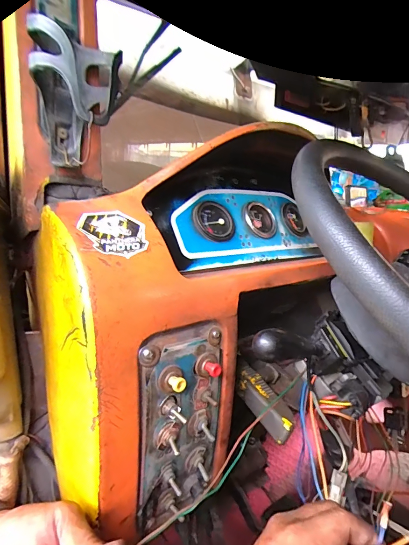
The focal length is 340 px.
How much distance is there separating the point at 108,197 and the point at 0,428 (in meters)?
0.25

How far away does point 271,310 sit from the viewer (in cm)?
52.5

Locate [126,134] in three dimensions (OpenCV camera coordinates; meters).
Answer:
(-0.243, -0.433, 1.063)

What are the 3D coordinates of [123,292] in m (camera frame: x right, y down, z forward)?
(-0.067, 0.017, 0.283)

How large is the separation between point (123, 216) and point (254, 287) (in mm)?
161

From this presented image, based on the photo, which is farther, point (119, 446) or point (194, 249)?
point (194, 249)

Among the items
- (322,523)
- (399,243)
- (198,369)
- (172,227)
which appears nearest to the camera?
(322,523)

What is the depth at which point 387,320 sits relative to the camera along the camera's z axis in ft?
0.63

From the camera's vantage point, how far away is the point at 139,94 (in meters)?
0.81

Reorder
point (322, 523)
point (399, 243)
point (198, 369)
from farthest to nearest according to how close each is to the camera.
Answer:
1. point (399, 243)
2. point (198, 369)
3. point (322, 523)

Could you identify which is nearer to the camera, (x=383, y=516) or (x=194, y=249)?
(x=383, y=516)

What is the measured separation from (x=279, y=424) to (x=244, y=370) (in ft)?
0.27

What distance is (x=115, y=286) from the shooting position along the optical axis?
279 millimetres

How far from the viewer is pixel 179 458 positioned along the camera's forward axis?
0.35 m

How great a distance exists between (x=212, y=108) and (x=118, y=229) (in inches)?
31.12

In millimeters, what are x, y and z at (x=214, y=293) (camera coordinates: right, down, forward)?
(10, 21, 346)

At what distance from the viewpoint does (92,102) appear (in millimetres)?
351

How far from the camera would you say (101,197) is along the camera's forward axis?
348mm

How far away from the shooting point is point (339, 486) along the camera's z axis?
0.31 meters

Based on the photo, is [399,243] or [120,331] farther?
[399,243]

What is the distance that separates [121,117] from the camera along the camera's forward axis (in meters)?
1.03

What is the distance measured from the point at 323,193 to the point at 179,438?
267 mm

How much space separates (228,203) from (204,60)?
0.70m
